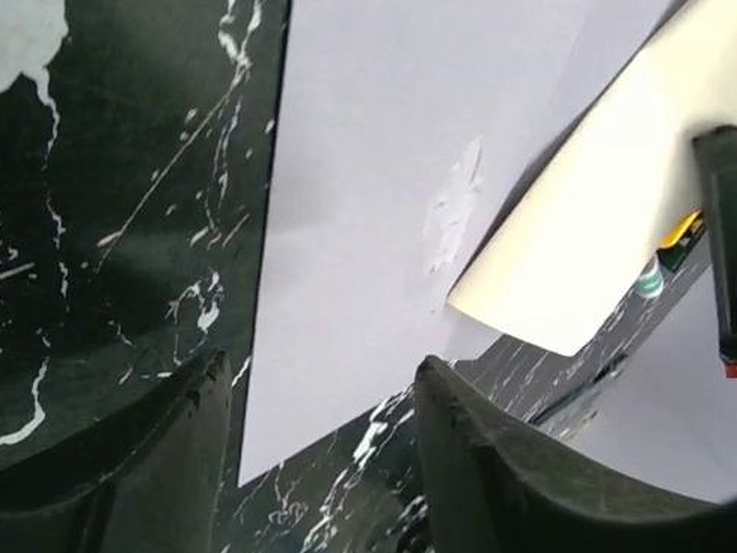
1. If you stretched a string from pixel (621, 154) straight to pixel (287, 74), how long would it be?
5.9 inches
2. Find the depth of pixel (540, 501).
2.5 inches
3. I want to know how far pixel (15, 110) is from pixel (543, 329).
8.4 inches
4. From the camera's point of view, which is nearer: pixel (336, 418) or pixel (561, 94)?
pixel (561, 94)
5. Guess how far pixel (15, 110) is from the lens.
3.7 inches
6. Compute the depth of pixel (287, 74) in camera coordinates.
4.9 inches
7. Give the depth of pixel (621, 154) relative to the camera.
9.2 inches
